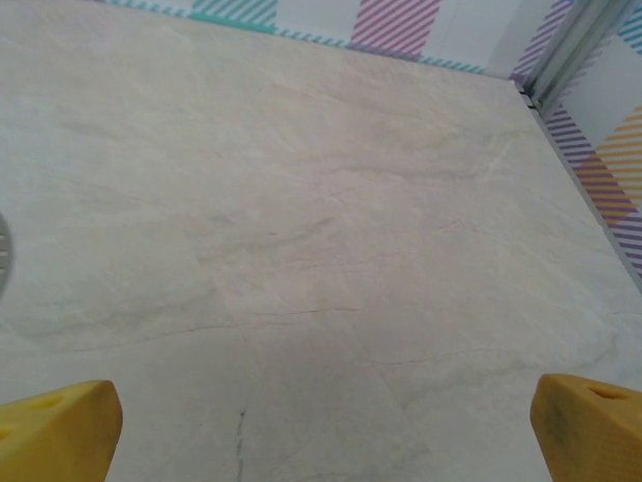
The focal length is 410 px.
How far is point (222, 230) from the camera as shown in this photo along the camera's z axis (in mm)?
257

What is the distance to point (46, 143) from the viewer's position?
10.54 inches

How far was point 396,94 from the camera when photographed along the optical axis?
15.96 inches

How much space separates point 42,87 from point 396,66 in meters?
0.33

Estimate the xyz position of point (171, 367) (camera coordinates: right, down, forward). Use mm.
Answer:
(-73, 62, 199)

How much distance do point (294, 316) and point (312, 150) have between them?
147mm

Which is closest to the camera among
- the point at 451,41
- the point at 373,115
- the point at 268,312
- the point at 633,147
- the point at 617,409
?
the point at 617,409

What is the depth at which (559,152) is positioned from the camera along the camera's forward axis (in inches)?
17.43

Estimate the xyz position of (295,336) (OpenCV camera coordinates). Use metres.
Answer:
(-0.014, 0.052, 0.224)

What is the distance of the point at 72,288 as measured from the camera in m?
0.21

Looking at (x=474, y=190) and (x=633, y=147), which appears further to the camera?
(x=633, y=147)

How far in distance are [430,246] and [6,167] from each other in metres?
0.28

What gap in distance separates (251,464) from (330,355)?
6.7 cm

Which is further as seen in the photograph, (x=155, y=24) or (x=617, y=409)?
(x=155, y=24)

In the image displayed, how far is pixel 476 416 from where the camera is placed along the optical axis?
21.9 cm

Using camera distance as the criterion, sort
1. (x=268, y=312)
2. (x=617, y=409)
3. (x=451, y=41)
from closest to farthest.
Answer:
(x=617, y=409)
(x=268, y=312)
(x=451, y=41)

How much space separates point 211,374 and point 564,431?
0.16m

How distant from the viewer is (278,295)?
23.7 cm

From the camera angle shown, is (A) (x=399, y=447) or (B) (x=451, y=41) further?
(B) (x=451, y=41)

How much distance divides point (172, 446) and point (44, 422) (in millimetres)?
124

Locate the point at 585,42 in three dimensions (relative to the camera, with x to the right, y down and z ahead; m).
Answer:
(0.299, -0.225, 0.465)

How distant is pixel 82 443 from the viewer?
80mm

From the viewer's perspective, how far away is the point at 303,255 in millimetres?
260
